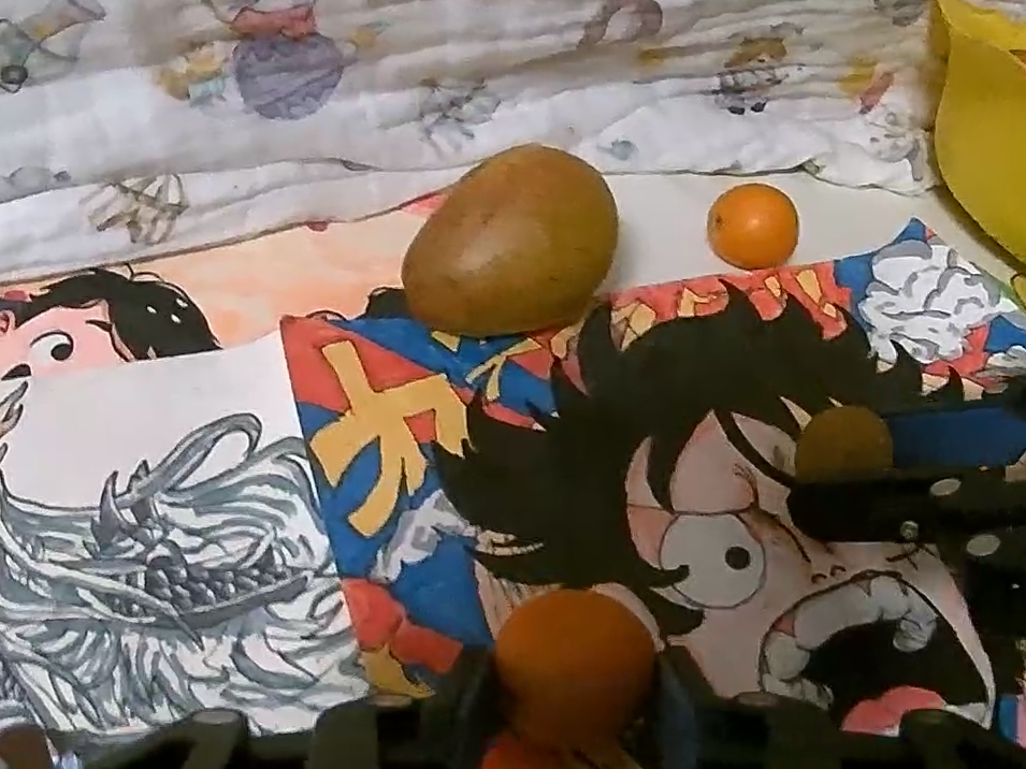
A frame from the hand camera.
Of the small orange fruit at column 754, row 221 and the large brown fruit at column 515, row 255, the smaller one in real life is the small orange fruit.
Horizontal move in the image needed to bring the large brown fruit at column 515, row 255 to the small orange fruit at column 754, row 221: right.
